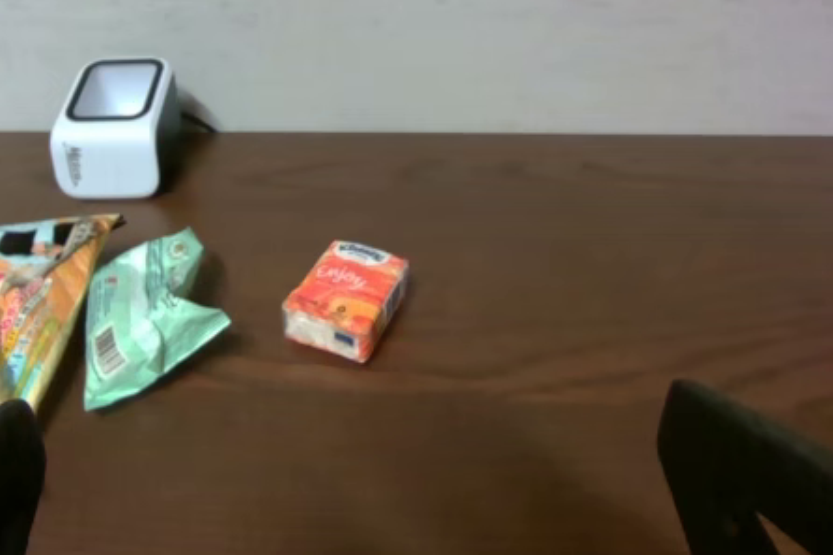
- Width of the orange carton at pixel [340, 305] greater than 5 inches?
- no
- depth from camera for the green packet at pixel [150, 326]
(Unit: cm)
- approximately 31.1 centimeters
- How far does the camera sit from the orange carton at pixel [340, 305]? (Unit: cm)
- approximately 33.0 centimeters
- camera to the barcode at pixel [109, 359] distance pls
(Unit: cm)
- approximately 30.9 centimeters
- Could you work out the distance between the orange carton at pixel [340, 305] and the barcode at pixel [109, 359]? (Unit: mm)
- approximately 123 millimeters
